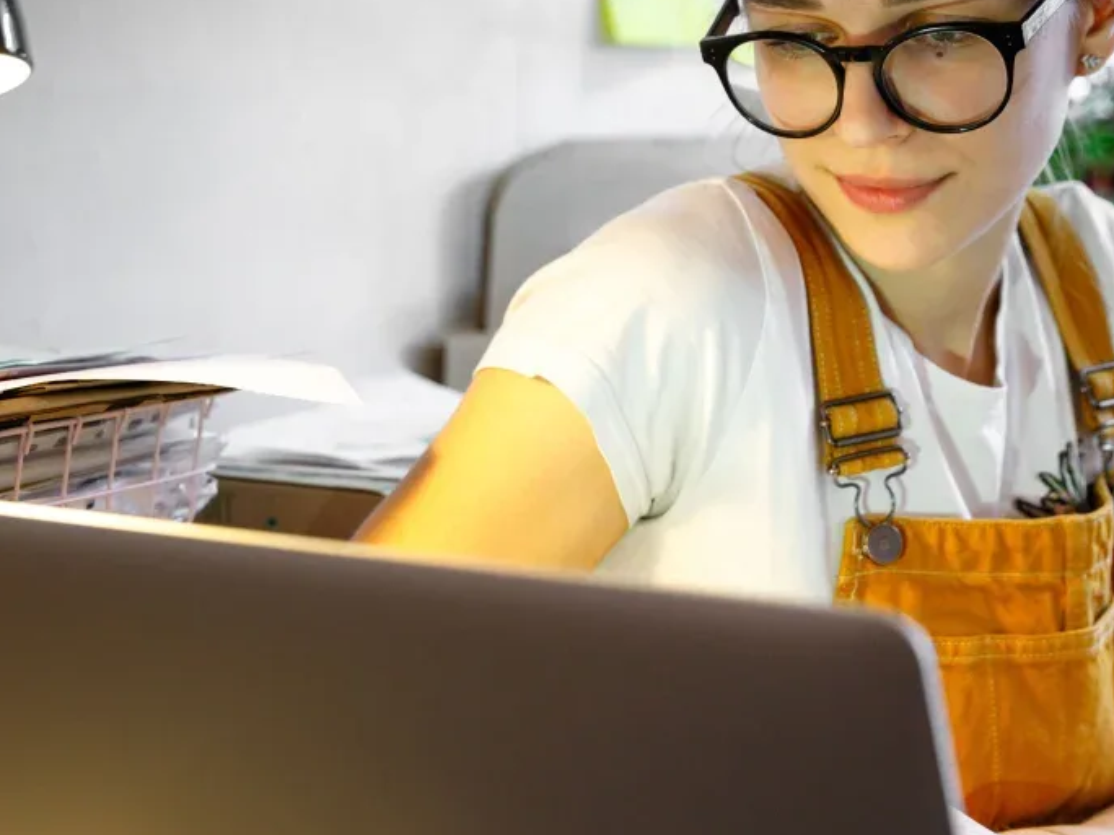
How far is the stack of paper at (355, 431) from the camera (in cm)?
124.8
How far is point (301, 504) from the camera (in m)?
1.188
